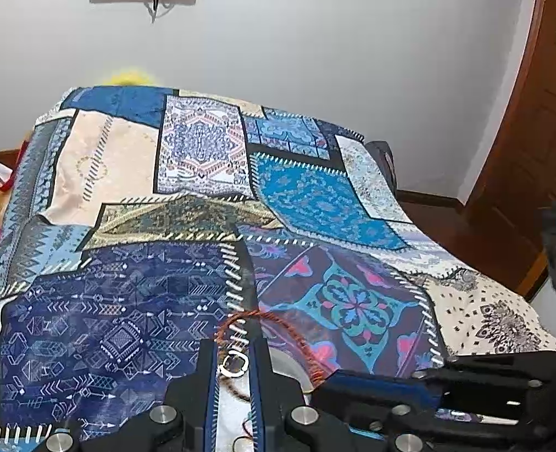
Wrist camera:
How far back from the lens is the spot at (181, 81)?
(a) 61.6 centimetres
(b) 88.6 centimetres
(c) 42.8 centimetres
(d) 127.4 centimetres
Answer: d
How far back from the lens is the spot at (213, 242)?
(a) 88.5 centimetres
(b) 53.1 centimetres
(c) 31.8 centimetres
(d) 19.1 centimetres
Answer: c
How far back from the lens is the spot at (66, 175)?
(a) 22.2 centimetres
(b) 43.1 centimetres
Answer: b
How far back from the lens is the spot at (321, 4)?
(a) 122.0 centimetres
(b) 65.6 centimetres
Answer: a
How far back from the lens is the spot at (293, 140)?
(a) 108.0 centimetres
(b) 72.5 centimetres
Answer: b
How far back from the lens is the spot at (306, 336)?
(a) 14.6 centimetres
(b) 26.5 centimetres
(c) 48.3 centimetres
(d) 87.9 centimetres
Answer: b
